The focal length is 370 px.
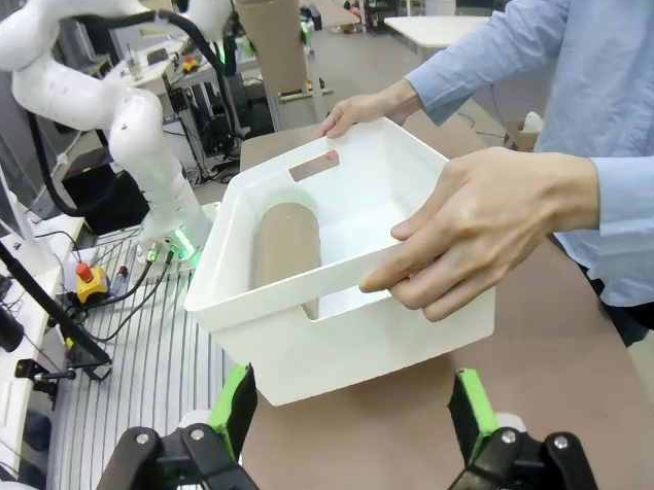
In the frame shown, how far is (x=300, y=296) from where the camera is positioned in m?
0.268

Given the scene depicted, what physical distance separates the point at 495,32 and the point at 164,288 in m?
0.863

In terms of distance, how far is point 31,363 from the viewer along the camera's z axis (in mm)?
573

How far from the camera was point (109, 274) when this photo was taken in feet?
2.854

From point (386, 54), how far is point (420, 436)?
4.457 metres

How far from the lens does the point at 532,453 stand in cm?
7.8

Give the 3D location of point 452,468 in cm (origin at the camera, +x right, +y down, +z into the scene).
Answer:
(15.6, 27.5, 37.8)

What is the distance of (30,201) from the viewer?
9.277ft

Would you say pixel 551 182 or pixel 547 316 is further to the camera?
pixel 547 316

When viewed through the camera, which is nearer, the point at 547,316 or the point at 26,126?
the point at 547,316

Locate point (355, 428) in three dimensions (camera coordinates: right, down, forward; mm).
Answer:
(37, 238, 436)

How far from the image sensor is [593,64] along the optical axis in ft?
1.220

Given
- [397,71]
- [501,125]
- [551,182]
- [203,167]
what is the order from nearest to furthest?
[551,182], [203,167], [501,125], [397,71]

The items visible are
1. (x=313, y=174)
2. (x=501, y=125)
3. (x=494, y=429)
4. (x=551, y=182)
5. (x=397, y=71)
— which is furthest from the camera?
(x=397, y=71)

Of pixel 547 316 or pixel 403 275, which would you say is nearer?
pixel 403 275

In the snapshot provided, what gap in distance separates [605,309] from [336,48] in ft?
15.390

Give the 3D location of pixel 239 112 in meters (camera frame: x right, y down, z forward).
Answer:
(-0.655, -0.997, 2.599)

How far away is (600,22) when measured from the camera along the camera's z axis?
12.93 inches

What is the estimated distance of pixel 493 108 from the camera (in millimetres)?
2832

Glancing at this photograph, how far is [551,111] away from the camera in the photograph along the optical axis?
53.3cm

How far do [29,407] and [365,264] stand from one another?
34.49 inches

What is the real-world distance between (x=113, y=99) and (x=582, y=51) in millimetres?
784

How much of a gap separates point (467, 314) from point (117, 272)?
0.882 meters
